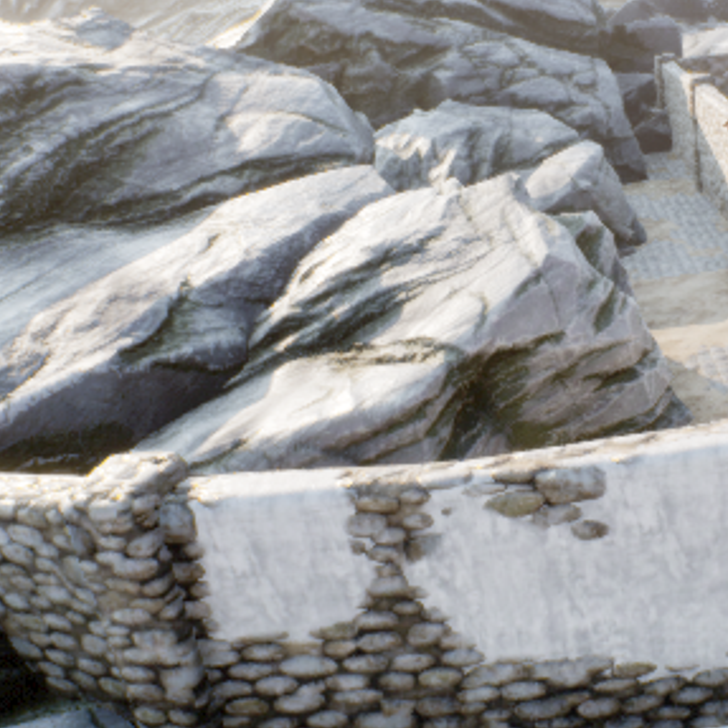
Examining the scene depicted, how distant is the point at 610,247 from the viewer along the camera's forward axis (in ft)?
42.1

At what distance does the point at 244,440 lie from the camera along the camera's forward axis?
9915mm

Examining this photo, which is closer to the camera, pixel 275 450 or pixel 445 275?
pixel 275 450

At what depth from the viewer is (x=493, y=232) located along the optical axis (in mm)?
11565

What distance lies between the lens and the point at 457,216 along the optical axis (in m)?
12.3

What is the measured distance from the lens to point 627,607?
668 cm

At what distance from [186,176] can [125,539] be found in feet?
36.0

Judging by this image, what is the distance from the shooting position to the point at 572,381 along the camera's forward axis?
1035 cm

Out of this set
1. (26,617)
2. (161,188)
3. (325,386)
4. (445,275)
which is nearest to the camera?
(26,617)

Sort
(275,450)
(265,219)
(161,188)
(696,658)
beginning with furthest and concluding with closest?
(161,188)
(265,219)
(275,450)
(696,658)

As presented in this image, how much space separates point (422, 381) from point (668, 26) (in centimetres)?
2417

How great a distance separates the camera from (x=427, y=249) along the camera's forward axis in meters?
11.8

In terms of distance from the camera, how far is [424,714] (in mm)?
7504

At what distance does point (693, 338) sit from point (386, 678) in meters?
8.90

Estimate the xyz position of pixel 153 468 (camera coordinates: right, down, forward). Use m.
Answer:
(-1.57, 0.74, 7.20)

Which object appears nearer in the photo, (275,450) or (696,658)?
(696,658)

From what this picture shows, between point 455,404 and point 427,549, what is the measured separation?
10.4 feet

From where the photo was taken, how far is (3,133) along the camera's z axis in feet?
54.4

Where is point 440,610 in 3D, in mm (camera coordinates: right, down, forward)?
(678, 1924, 7004)

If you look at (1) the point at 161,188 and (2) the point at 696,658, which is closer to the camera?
(2) the point at 696,658

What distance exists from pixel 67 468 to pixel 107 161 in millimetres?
7911

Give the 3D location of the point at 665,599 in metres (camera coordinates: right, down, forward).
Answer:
(2.44, 1.87, 6.58)

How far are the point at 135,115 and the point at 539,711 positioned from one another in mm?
14656
